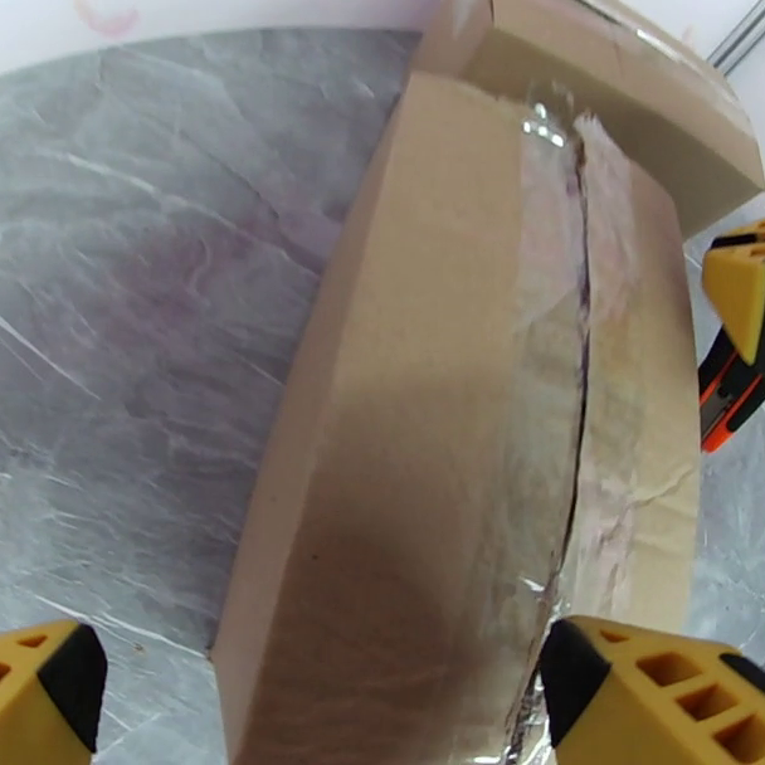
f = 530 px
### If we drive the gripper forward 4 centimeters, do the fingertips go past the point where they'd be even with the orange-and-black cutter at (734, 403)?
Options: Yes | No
No

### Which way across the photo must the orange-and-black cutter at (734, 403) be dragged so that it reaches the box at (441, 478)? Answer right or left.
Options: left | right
left

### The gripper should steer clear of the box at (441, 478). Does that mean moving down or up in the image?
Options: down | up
down

